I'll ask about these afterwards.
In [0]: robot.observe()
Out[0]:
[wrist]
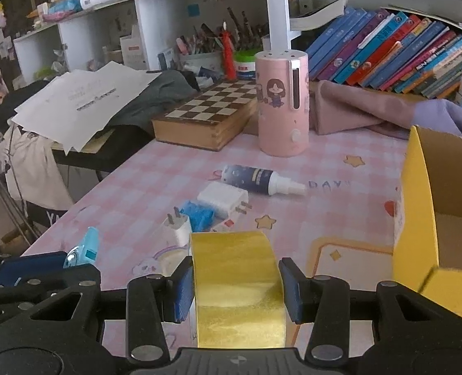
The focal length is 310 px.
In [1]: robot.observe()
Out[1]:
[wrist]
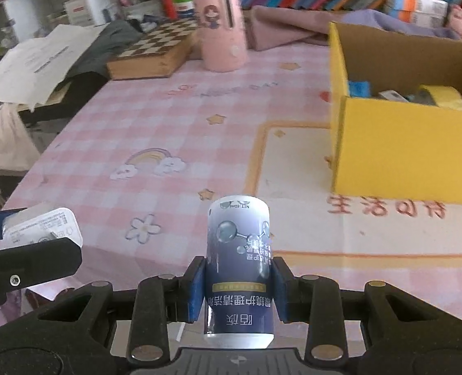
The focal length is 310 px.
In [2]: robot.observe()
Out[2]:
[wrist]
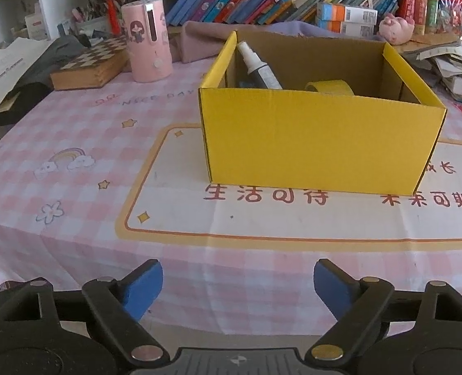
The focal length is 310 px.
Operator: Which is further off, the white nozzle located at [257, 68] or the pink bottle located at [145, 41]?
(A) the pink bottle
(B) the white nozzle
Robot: (A) the pink bottle
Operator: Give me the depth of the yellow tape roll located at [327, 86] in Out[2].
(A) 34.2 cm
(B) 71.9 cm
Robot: (A) 34.2 cm
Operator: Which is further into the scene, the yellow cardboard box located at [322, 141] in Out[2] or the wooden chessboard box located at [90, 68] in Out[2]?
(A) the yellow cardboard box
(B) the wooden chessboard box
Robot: (B) the wooden chessboard box
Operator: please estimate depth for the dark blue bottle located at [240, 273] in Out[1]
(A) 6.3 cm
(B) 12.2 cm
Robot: (B) 12.2 cm
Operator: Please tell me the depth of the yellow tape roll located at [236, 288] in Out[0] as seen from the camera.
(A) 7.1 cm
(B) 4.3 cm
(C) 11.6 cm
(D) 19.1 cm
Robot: (C) 11.6 cm
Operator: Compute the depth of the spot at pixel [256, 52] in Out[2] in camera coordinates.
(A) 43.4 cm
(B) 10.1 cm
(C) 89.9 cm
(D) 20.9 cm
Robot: (A) 43.4 cm
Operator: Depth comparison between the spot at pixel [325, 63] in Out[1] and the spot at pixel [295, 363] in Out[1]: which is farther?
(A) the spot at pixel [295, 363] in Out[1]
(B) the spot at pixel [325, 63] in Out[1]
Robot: (B) the spot at pixel [325, 63] in Out[1]
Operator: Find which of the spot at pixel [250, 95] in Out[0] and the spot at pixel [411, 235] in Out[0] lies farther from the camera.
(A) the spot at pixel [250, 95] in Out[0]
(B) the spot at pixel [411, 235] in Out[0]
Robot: (A) the spot at pixel [250, 95] in Out[0]
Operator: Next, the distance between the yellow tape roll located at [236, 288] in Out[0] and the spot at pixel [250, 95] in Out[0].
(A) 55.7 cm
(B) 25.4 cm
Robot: (A) 55.7 cm
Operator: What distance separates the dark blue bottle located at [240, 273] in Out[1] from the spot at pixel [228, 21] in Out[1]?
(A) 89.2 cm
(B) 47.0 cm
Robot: (B) 47.0 cm
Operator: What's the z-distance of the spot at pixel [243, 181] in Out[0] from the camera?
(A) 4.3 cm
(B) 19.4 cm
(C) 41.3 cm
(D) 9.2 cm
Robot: (C) 41.3 cm
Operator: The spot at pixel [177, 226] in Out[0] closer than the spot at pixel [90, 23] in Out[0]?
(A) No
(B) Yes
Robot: (B) Yes
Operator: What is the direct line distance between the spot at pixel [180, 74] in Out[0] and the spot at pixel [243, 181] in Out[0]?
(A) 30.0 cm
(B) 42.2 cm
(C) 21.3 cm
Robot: (B) 42.2 cm
